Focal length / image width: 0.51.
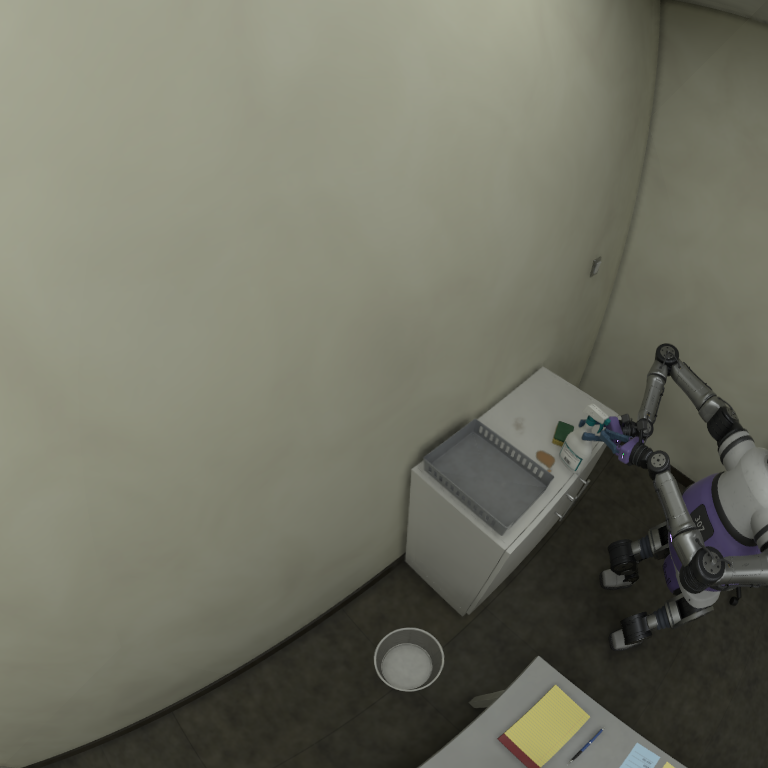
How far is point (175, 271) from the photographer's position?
468mm

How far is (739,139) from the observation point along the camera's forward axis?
952 millimetres

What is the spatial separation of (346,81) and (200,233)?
317mm

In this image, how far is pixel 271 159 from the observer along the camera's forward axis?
0.470 meters

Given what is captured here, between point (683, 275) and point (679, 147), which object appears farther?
point (683, 275)

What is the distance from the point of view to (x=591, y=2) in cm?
62.7

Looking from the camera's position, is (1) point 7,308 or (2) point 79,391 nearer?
(1) point 7,308

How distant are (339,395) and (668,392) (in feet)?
6.701

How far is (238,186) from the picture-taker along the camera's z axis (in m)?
0.463

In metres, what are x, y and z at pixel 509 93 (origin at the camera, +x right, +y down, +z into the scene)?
(0.281, -0.651, 0.671)

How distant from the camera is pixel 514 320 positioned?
4.017 ft

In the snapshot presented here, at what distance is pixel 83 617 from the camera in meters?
0.609

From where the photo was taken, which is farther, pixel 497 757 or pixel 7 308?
pixel 497 757

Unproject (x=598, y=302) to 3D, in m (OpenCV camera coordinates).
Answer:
(1.142, -0.434, 1.825)

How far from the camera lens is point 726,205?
46.04 inches

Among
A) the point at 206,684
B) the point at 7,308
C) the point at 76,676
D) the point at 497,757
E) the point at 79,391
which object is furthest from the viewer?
the point at 206,684

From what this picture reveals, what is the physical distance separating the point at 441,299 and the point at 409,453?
0.519 m

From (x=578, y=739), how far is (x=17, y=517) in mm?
1323

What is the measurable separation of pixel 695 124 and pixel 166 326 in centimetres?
214.8

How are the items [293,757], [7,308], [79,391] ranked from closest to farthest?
[7,308]
[79,391]
[293,757]

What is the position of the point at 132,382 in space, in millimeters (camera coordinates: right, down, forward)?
(-377, -2, 500)

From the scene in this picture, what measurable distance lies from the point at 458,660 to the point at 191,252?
177.3 cm

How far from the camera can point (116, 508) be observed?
0.573 meters
